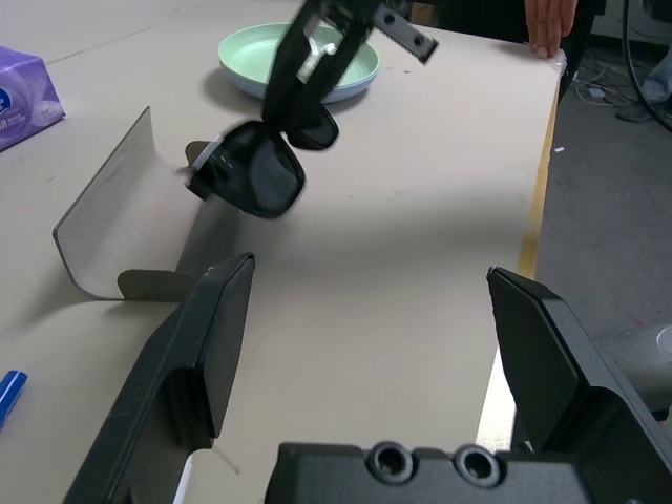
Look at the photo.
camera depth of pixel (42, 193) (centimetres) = 33.7
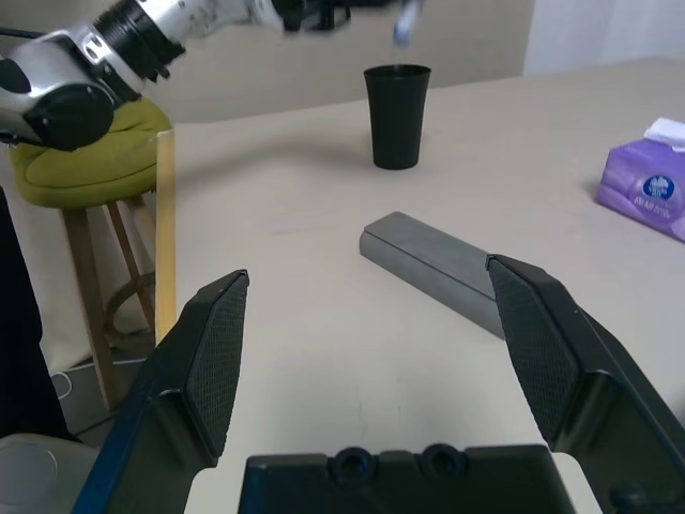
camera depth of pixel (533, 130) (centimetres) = 65.7
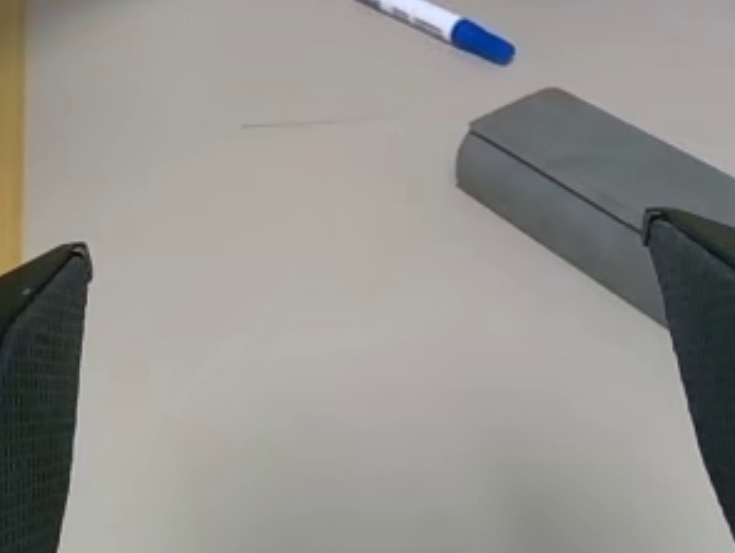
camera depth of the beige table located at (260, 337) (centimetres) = 33.1
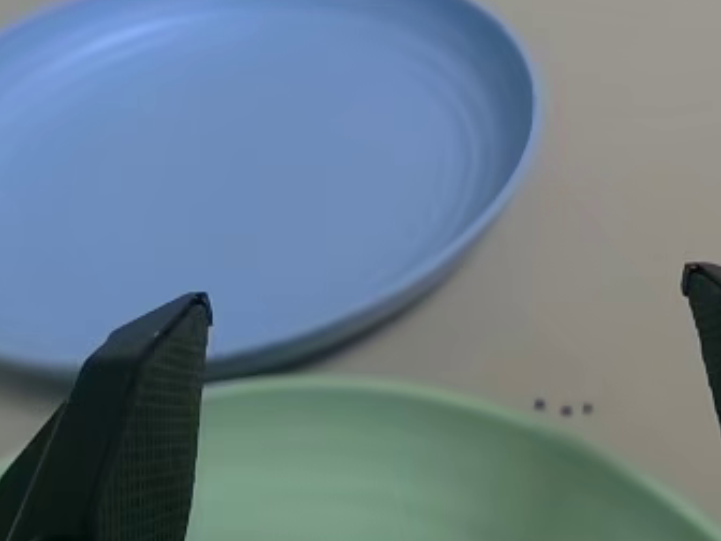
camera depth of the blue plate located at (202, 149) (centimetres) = 27.0
